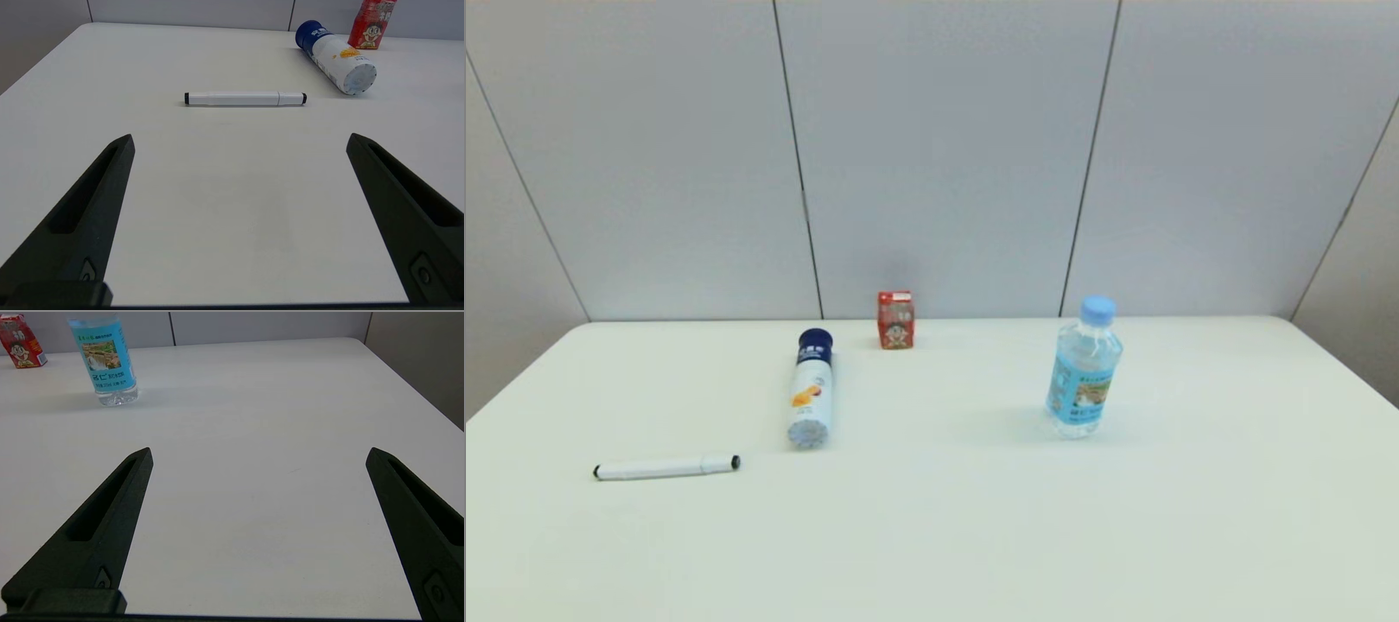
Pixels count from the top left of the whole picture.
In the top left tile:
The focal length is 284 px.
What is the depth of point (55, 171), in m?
0.248
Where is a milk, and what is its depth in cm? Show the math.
Location: (372, 21)
Edge pixels: (357, 15), (386, 27)
Apparent size = √((386 − 357)² + (27 − 15)²) = 31 px
Real size ≈ 5.5 cm
Depth = focal length × real size / apparent size = 284 × 5.5 / 31 = 50.4 cm
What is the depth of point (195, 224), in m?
0.213
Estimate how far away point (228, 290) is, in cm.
17.6
